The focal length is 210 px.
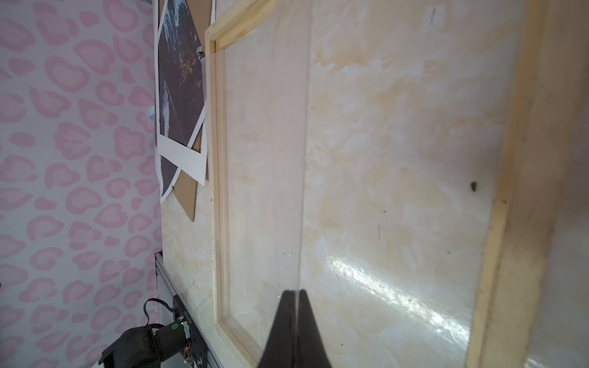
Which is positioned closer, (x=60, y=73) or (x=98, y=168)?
(x=60, y=73)

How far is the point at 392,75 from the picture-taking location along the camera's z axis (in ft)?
0.468

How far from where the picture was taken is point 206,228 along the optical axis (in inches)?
15.55

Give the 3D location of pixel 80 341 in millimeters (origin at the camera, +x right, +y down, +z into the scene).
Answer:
(-648, 446, 626)

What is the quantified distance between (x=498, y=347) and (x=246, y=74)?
0.315m

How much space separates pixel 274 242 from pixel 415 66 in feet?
0.679

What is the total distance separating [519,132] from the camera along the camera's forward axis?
0.104 metres

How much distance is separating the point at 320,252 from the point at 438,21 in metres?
0.182

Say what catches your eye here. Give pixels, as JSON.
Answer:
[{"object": "thin clear sheet", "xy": [300, 159]}]

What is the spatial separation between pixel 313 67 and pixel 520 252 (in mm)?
186

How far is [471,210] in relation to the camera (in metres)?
0.119

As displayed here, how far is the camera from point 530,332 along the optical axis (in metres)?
0.106

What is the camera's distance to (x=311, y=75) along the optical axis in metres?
0.191

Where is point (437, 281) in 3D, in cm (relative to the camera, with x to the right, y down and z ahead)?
(9.5, 5.9, 13.4)

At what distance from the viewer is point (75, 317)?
23.80 inches

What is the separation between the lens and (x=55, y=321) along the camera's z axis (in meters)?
0.577

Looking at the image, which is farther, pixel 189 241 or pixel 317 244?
pixel 189 241

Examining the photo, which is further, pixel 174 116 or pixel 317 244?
pixel 174 116
